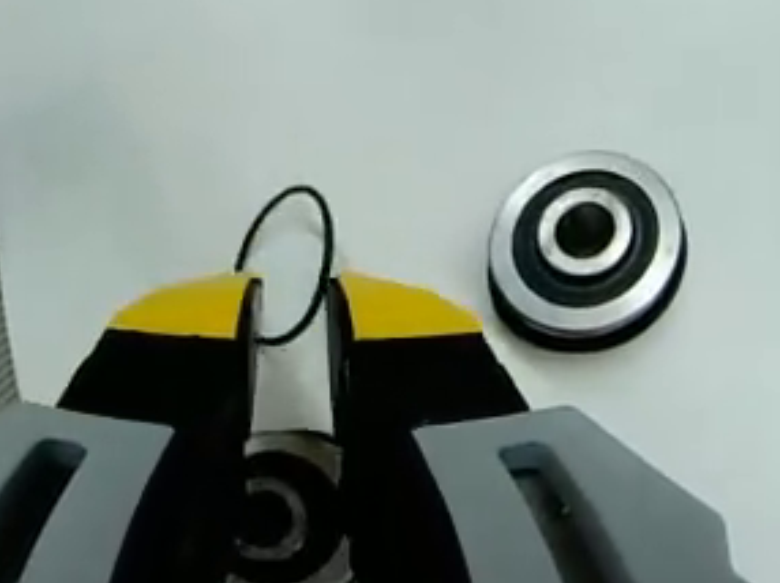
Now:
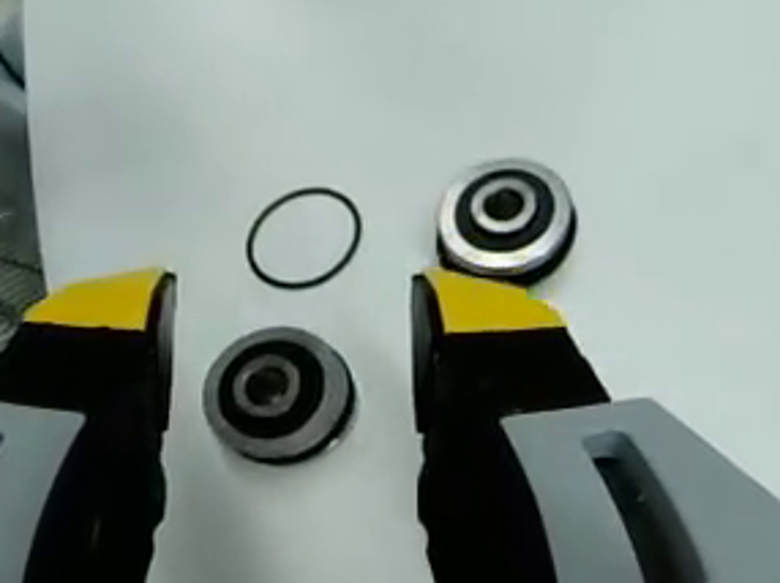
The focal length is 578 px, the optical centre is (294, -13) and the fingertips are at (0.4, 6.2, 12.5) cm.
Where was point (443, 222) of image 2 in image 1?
[491, 263]
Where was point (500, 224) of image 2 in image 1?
[584, 262]
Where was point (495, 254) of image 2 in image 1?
[577, 308]
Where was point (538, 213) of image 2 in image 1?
[636, 239]
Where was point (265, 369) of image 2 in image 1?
[266, 493]
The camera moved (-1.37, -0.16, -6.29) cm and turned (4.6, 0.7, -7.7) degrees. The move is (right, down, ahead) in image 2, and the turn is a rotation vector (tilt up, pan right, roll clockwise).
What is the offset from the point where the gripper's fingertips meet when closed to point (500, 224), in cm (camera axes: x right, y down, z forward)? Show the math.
Match in image 1: (584, 262)
Lens distortion: too large to triangulate
Depth ≈ 15.2 cm
Right of the camera ≈ 6.0 cm
Down from the camera ≈ 7.0 cm
Offset = (right, down, depth) - fingertips = (6.0, 7.0, 15.2) - (0.4, 6.2, 12.5) = (5.6, 0.8, 2.7) cm
If I closed now, would that point be between the fingertips? no
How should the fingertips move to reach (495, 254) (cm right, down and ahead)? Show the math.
Match in image 1: (577, 308)
Lens distortion: too large to triangulate
Depth ≈ 14.6 cm
Right of the camera ≈ 5.7 cm
Down from the camera ≈ 7.7 cm
Offset = (right, down, depth) - fingertips = (5.7, 7.7, 14.6) - (0.4, 6.2, 12.5) = (5.3, 1.5, 2.1) cm
If I closed now, would that point be between the fingertips? no
